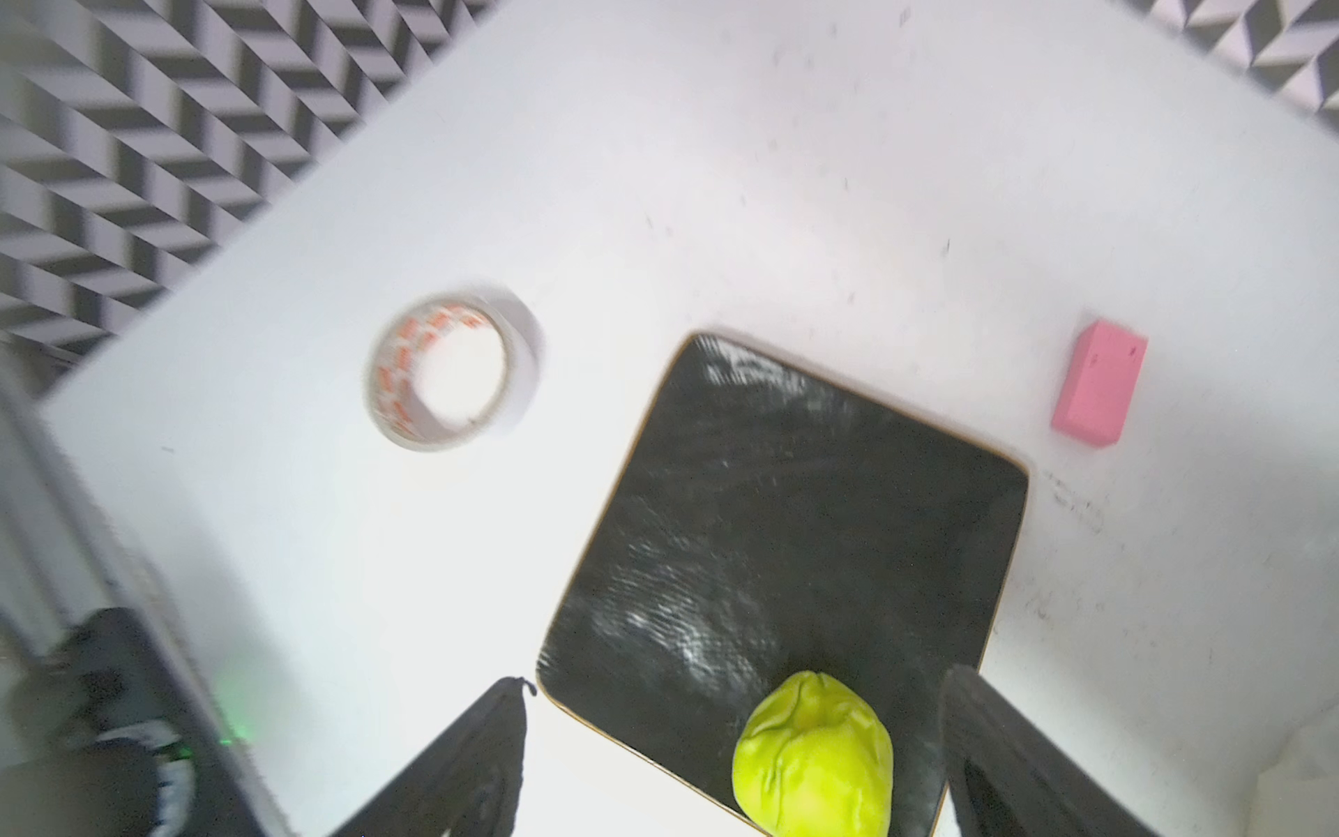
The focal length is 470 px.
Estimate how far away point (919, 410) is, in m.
0.266
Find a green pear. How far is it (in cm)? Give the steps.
Pixel: (814, 754)
Edges: (734, 753), (893, 753)
Size in pixels = 893 - 734 = 159 px
Physical size ≈ 6.3 cm
Distance = focal length · physical size / size in pixels = 470 · 6.3 / 159 = 18.6 cm
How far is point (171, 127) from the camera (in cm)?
33.1
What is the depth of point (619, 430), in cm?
27.6
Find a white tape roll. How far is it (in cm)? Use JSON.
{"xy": [452, 370], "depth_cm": 29.2}
